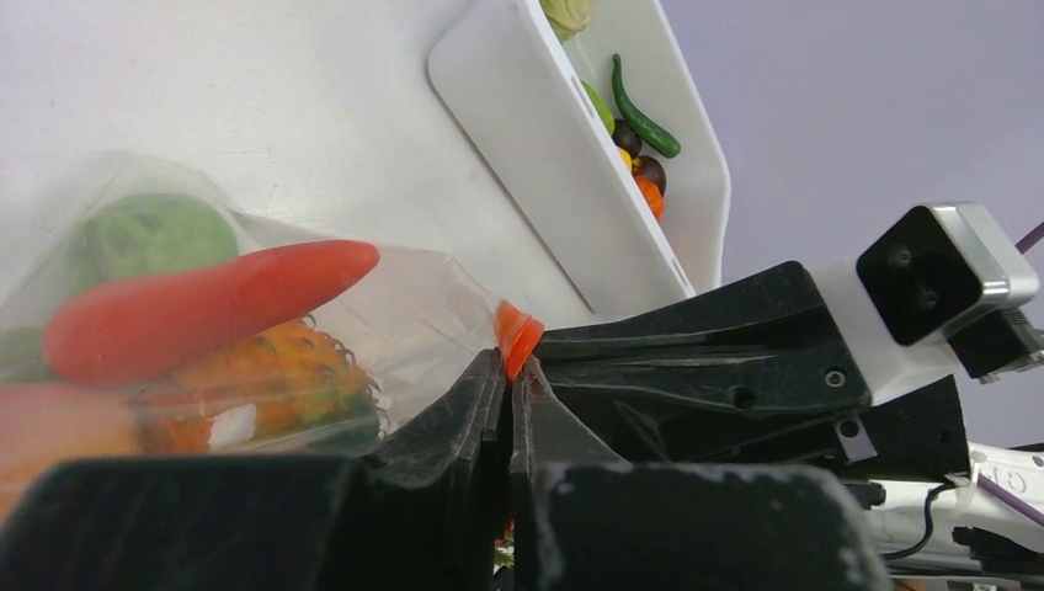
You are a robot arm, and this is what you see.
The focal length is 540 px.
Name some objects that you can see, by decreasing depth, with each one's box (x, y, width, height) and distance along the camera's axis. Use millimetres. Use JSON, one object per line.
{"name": "dark purple vegetable", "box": [633, 155, 34, 41], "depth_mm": 745}
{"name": "green chili pepper", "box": [612, 54, 69, 105], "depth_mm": 730}
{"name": "dark purple vegetable", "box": [612, 118, 31, 41], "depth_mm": 719}
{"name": "orange vegetable", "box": [634, 176, 31, 43], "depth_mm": 708}
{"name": "white plastic bin", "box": [428, 0, 302, 315], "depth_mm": 444}
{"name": "green round vegetable", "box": [65, 193, 174, 98], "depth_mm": 285}
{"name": "orange vegetable", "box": [0, 382, 143, 141], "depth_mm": 239}

